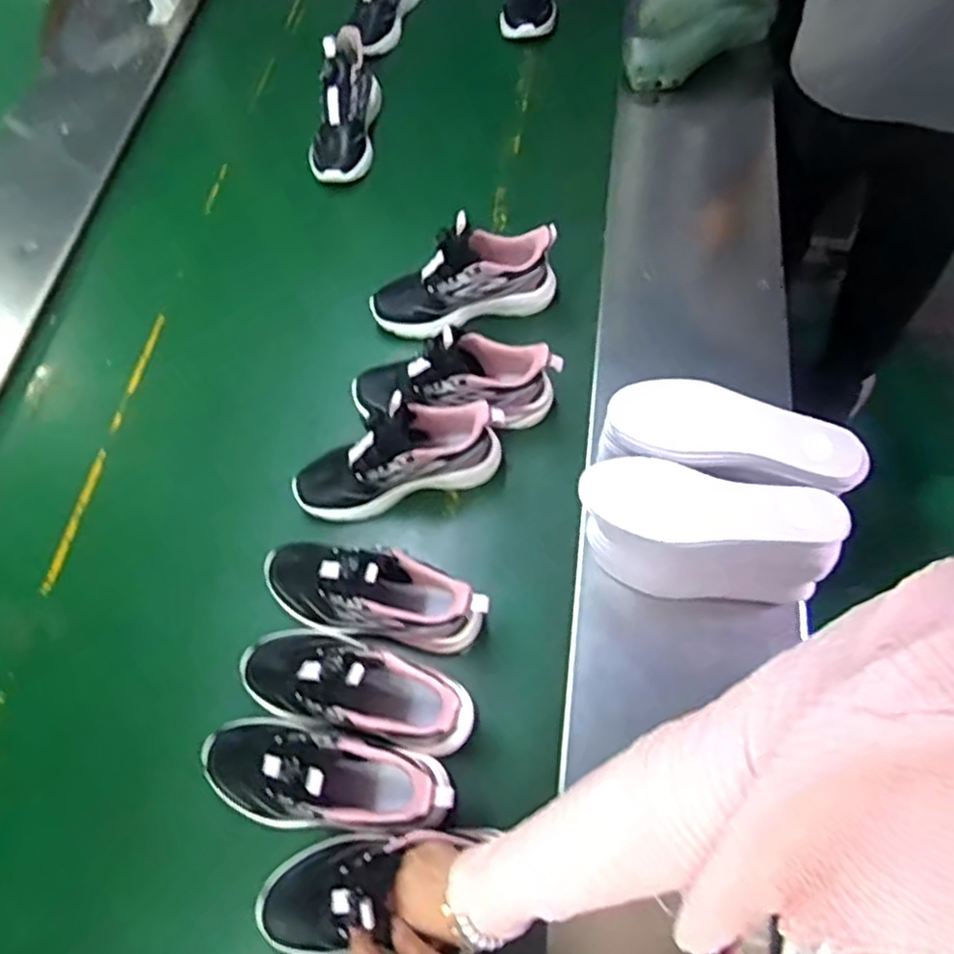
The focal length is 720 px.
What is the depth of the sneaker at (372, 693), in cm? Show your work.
Edge pixels: (240, 660), (477, 720)
Actual span parallel to the image plane ≈ 24.3 cm
Apparent span = √((477 − 240)² + (720 − 660)²) = 244 px
Depth = focal length × actual span ÷ apparent span = 720 × 24.3 ÷ 244 = 71.7 cm
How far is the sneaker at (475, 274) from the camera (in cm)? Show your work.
Edge pixels: (368, 300), (550, 259)
Actual span parallel to the image plane ≈ 24.0 cm
Apparent span = √((550 − 368)² + (300 − 259)²) = 187 px
Depth = focal length × actual span ÷ apparent span = 720 × 24.0 ÷ 187 = 92.4 cm
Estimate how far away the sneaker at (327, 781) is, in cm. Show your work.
Edge pixels: (200, 757), (454, 809)
Actual span parallel to the image plane ≈ 24.2 cm
Apparent span = √((454 − 200)² + (809 − 757)²) = 259 px
Depth = focal length × actual span ÷ apparent span = 720 × 24.2 ÷ 259 = 67.3 cm
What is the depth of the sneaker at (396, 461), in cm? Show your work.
Edge pixels: (292, 491), (495, 432)
Actual span parallel to the image plane ≈ 24.9 cm
Apparent span = √((495 − 292)² + (491 − 432)²) = 211 px
Depth = focal length × actual span ÷ apparent span = 720 × 24.9 ÷ 211 = 85.0 cm
